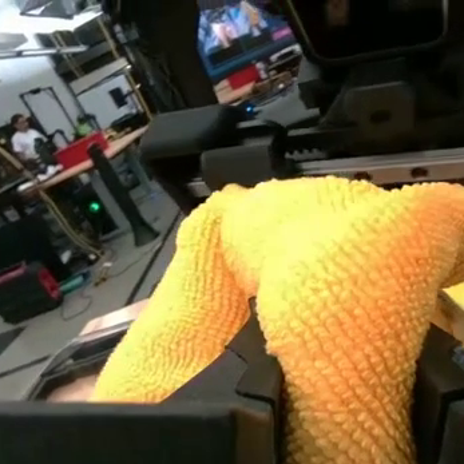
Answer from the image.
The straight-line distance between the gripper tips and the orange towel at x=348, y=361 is 0.035 meters.
